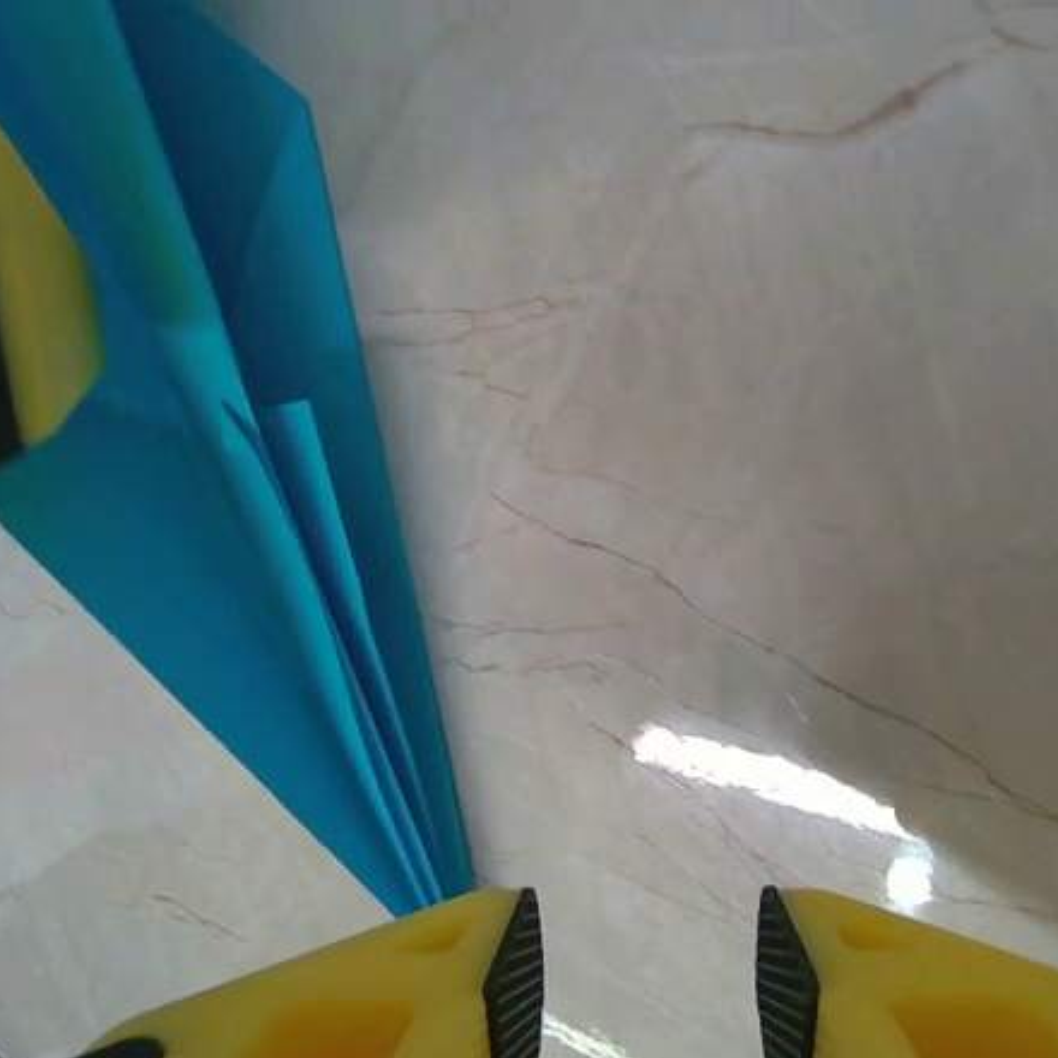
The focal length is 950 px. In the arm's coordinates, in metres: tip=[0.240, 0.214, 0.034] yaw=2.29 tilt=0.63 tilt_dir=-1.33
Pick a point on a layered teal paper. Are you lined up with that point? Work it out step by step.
Layered teal paper: at (119, 90)
Going straight down, the gripper lands at: (768, 831)
Gap right in the picture ≈ -0.092 m
Gap up in the picture ≈ 0.097 m
Picture right, in the arm's axes = (cos(yaw), sin(yaw)) = (cos(2.29), sin(2.29)) = (-0.659, 0.752)
Picture up, in the arm's axes = (-sin(yaw), cos(yaw)) = (-0.752, -0.659)
Move = gap right × picture right + gap up × picture up = -0.092 × (-0.659, 0.752) + 0.097 × (-0.752, -0.659) = (-0.012, -0.133) m
Goal = tip + move = (0.240, 0.214) + (-0.012, -0.133) = (0.228, 0.081) m
Distance to move = √((-0.012)² + (-0.133)²) = 0.134 m
Lined up (within 0.02 m)? 0.134 ≥ 0.02, so no
